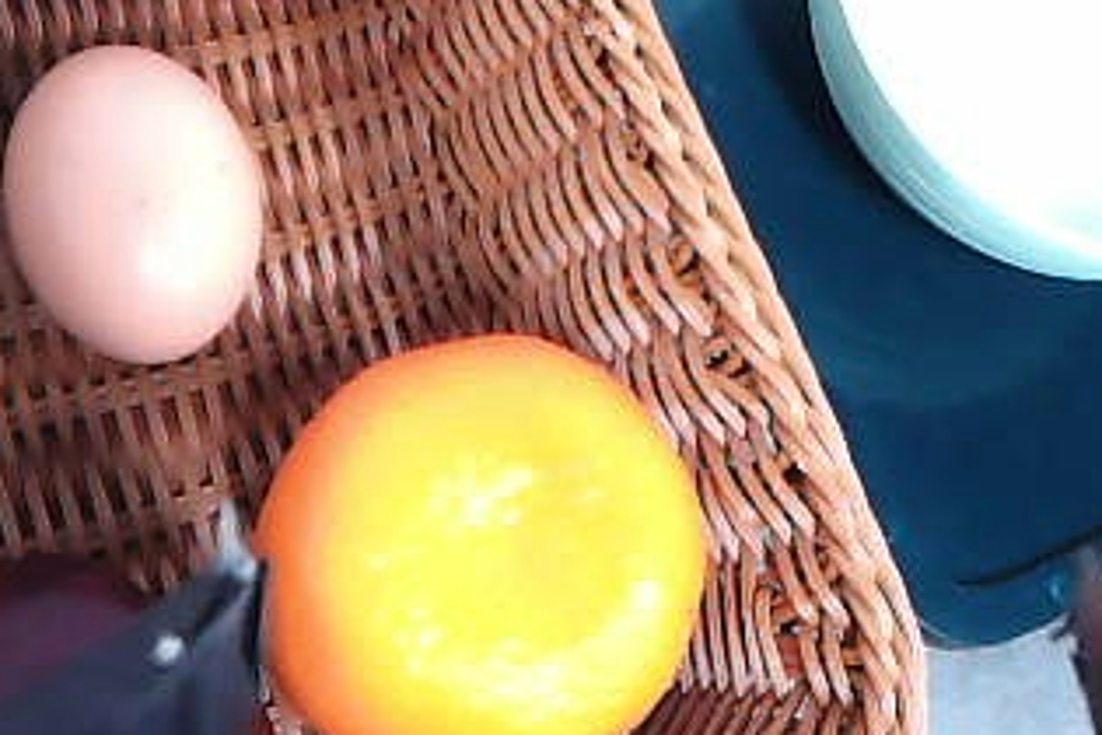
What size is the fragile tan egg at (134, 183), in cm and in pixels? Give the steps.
Real size ~ 5.8 cm
Edge pixels: (134, 47), (134, 362)
Apparent size = 362 - 47 = 315 px
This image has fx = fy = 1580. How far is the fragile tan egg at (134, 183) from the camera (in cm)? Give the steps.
Distance from the camera = focal length * real size / apparent size = 1580 * 5.8 / 315 = 29.1 cm
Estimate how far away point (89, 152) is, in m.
0.279
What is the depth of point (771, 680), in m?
0.293
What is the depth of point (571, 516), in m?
0.263
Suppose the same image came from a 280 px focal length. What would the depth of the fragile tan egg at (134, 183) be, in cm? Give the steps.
Distance from the camera = focal length * real size / apparent size = 280 * 5.8 / 315 = 5.2 cm
